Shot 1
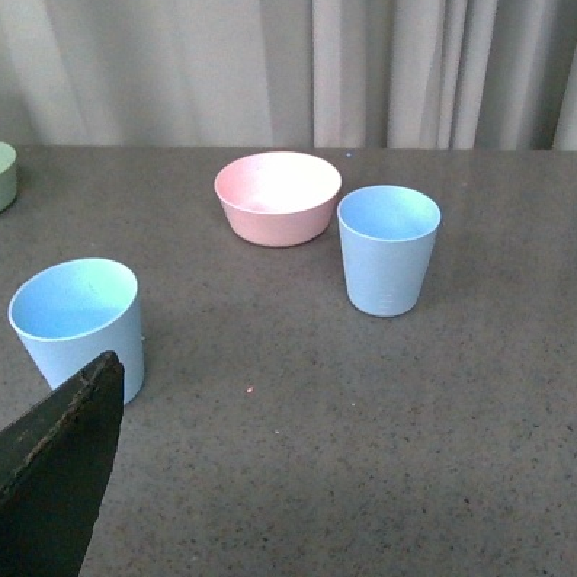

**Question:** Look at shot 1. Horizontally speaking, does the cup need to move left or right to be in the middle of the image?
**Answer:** Left.

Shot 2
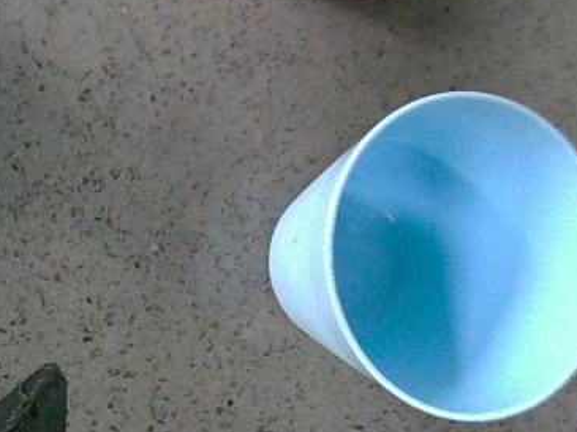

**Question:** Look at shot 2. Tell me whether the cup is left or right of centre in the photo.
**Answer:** Right.

